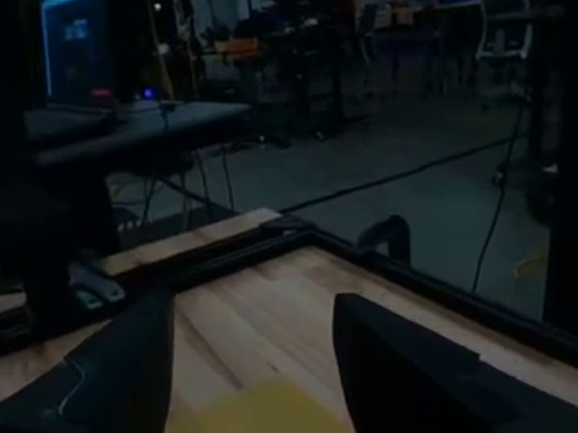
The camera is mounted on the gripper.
(1) Depth of the spot at (291, 46) from the viewer? Tell me briefly.
Solution: It's about 4.71m away.
(2) How far back from the lens is the spot at (470, 379)? Tell me briefly.
Solution: Approximately 0.07m.
(3) What depth would a depth sensor at the camera report for the spot at (23, 151)? Tell me briefly.
Solution: 0.52m, roughly.
(4) how far away is the spot at (142, 335) from the camera in this shot
Tell me briefly.
Solution: Close to 0.08m.
(5) distance from camera to the spot at (309, 136)? Tell me briefly.
Solution: Approximately 4.84m.
(6) How far is the spot at (490, 41) from me, looking through this camera? Tell me briefly.
Solution: Depth: 4.88m.
(7) How far away does the spot at (401, 115) sit from the point where this was shot? Tell me briefly.
Solution: The camera is 5.27m from the spot at (401, 115).
